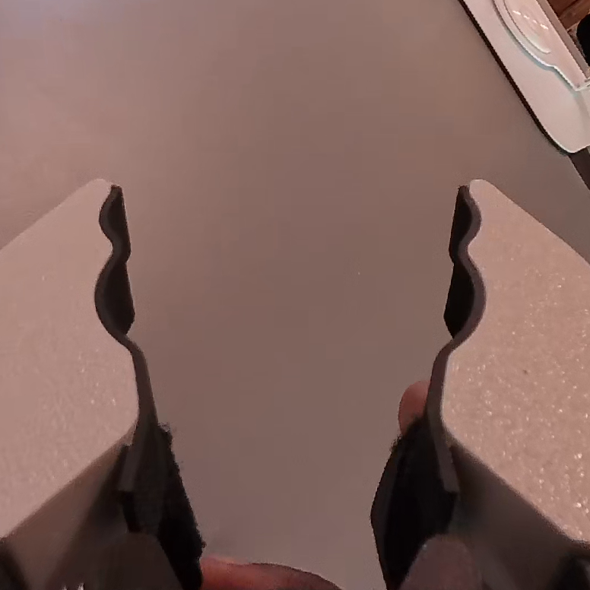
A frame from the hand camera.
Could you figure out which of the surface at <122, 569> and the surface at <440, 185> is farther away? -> The surface at <440, 185>, it's more distant.
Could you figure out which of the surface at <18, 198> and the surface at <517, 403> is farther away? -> The surface at <18, 198>, it's more distant.
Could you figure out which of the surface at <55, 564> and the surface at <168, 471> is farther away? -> The surface at <168, 471>, it's more distant.
